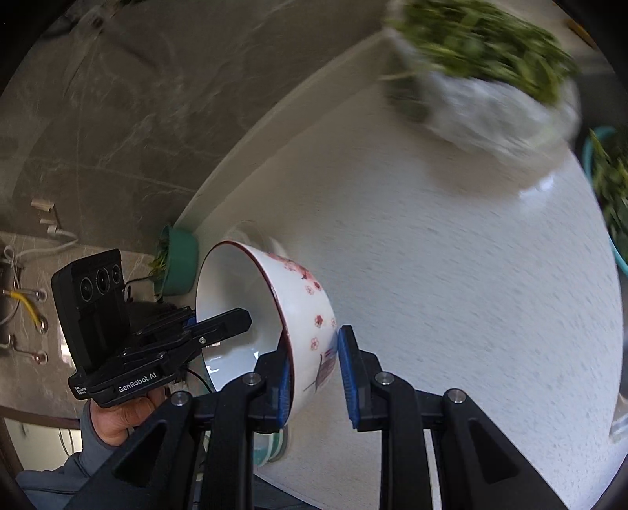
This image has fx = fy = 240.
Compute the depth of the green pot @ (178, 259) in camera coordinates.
I'd say 0.496 m.
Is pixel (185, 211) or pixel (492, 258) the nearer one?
Pixel (492, 258).
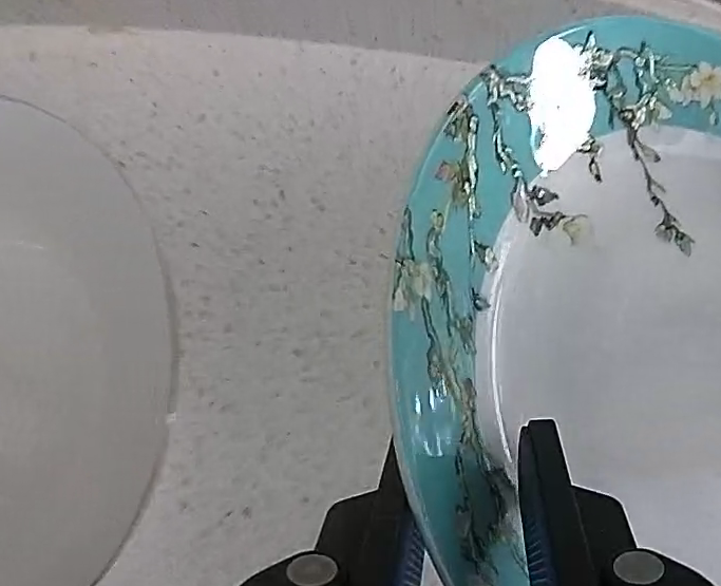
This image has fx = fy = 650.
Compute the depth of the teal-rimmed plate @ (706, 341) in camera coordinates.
I'd say 0.154 m.
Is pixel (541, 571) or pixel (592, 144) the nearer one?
Pixel (541, 571).
